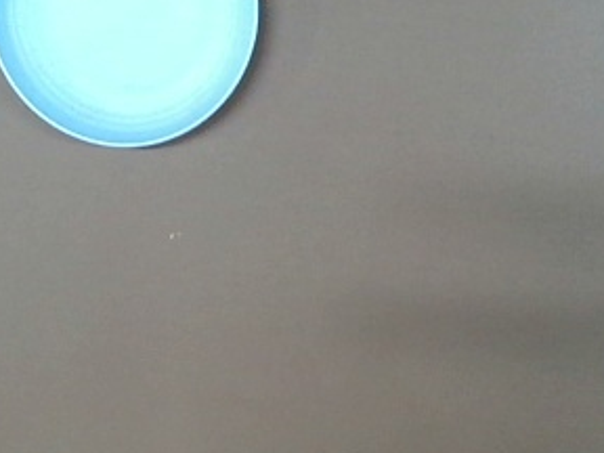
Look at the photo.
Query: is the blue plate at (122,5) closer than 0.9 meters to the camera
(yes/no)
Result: yes
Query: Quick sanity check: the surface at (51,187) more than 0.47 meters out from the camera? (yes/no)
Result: yes
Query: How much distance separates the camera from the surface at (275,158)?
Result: I'd estimate 0.627 meters.
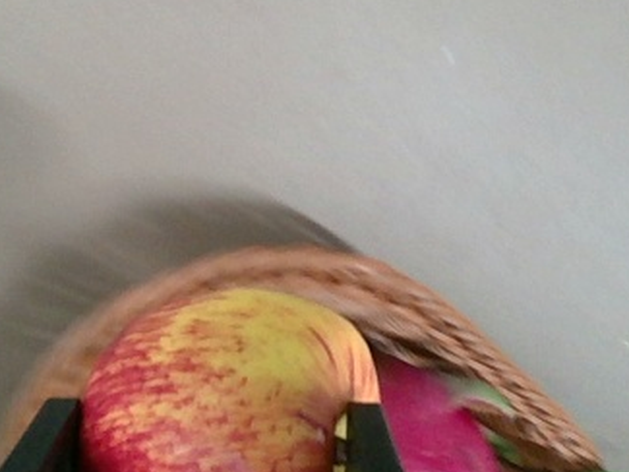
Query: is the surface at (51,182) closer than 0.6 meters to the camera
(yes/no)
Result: yes
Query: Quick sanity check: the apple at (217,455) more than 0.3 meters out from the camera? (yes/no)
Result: no
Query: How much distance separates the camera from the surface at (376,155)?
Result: I'd estimate 0.383 meters.
